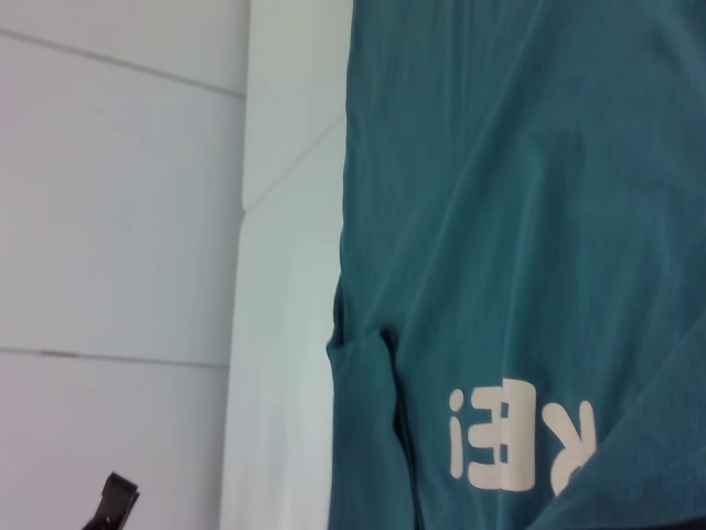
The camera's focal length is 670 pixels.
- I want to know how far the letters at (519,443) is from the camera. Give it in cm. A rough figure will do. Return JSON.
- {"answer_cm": 33}
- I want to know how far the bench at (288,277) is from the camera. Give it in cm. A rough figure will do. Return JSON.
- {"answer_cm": 71}
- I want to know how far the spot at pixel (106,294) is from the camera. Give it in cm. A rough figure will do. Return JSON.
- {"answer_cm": 88}
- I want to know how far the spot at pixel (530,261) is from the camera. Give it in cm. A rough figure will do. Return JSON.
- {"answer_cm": 35}
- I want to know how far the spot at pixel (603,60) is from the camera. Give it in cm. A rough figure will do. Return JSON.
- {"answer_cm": 33}
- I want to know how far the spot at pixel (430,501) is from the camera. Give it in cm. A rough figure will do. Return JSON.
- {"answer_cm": 42}
